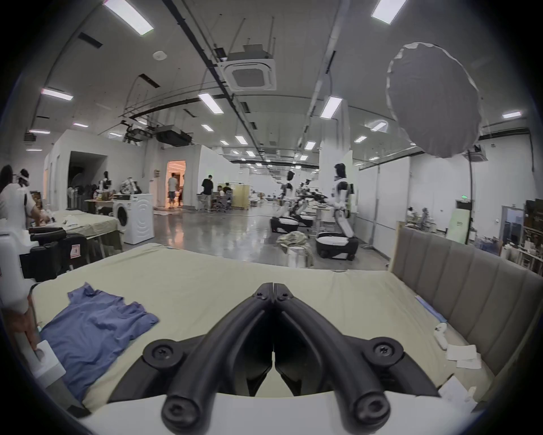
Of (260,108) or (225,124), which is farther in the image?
(225,124)

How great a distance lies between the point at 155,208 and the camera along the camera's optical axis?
621.6cm

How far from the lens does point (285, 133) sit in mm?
8156

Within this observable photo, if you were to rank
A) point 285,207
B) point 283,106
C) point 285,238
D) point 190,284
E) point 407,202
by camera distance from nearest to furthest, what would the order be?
point 190,284, point 285,238, point 407,202, point 285,207, point 283,106

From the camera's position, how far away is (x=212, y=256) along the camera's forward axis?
1110 millimetres

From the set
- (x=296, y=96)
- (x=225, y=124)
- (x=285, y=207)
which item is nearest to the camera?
(x=285, y=207)

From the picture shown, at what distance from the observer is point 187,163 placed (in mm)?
6688

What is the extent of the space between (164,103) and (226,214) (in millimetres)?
5397

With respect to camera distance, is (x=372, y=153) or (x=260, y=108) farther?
(x=372, y=153)

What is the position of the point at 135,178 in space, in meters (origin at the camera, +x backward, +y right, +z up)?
(-5.506, -6.230, 1.778)

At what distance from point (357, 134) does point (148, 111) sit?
9.383 metres

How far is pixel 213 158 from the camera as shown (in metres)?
7.546

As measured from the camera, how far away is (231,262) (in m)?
1.067

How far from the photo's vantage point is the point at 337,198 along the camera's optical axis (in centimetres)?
243.2

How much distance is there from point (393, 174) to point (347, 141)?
3.937 meters

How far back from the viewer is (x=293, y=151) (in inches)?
330.17

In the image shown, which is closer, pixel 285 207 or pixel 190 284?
pixel 190 284

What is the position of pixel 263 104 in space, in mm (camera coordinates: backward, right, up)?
(-6149, -352, 5116)

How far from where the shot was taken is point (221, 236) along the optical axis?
3.429m

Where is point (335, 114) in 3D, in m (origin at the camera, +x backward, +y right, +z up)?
(-5.385, 2.605, 4.209)

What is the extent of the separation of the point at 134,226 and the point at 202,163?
560.1 cm

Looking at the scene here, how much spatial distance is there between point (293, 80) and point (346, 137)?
9.821 feet

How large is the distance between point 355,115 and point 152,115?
30.130 feet
